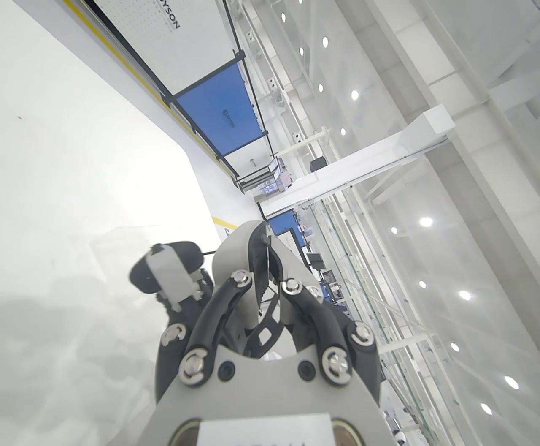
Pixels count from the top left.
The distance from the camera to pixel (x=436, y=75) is 2.28 m.
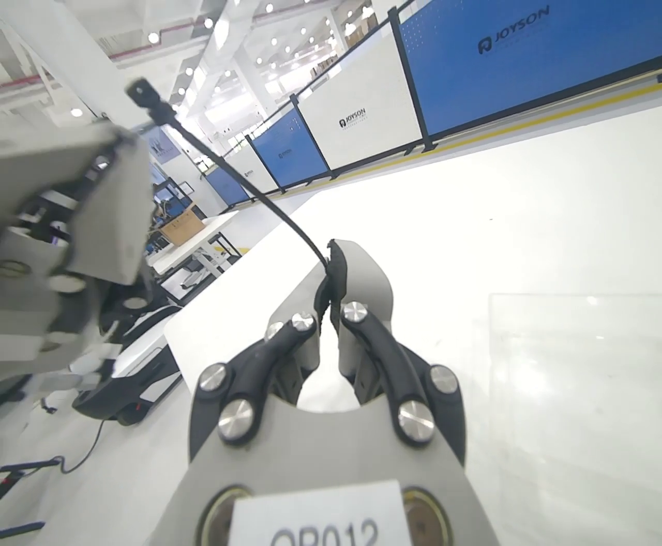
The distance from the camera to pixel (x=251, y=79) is 5.82 m.
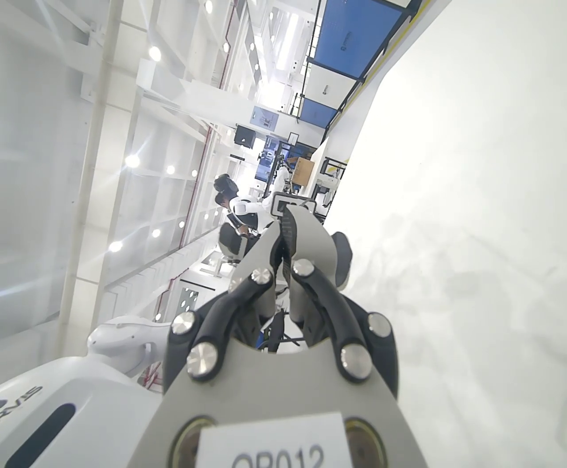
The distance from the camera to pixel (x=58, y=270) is 3.69 m.
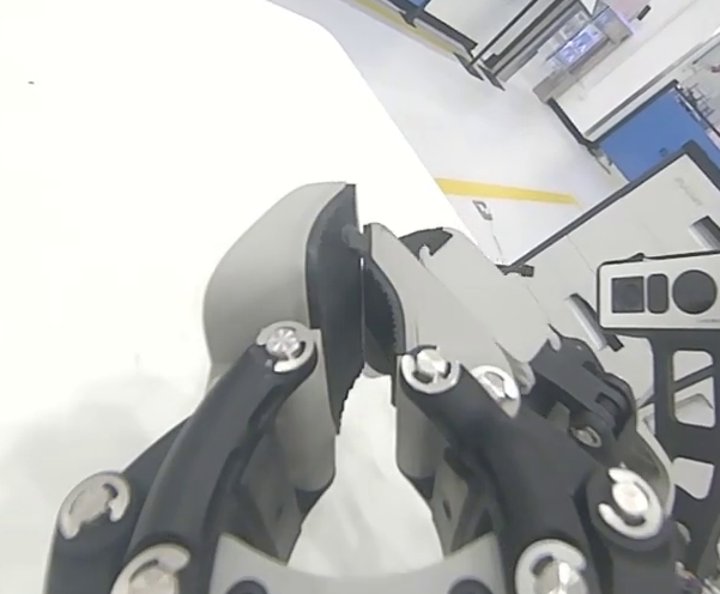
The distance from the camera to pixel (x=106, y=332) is 0.25 m.
